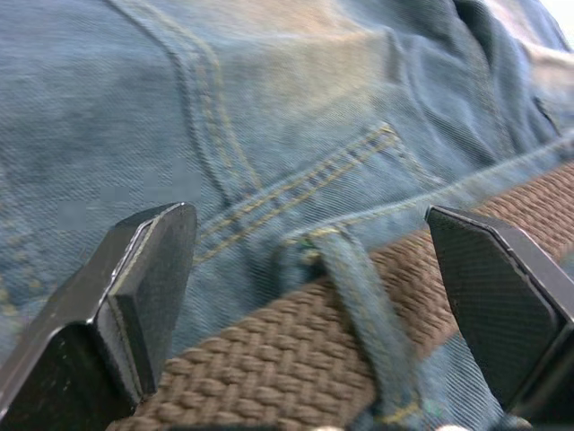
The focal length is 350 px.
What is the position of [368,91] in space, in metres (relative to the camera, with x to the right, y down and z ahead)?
(0.036, -0.056, 0.159)

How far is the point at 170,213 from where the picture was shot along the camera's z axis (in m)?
0.079

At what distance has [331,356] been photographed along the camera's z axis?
0.084 meters

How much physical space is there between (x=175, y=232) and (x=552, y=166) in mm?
177

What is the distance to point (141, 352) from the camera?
6.2cm

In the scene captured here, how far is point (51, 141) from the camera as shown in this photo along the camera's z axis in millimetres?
98

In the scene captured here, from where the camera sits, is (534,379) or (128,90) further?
(128,90)

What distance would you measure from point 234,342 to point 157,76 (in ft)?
0.301

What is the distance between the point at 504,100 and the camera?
19.0cm

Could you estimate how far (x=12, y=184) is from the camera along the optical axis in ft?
0.302

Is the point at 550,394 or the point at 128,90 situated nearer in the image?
the point at 550,394

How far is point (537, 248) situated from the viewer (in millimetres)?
69

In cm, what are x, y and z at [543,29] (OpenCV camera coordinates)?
(21.1, -15.3, 28.7)

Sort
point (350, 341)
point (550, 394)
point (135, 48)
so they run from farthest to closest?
point (135, 48), point (350, 341), point (550, 394)

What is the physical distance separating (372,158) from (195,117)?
0.069m

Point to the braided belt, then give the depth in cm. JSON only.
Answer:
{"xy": [268, 358], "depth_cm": 8.0}

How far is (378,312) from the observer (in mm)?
91

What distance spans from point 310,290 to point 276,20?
5.31 inches
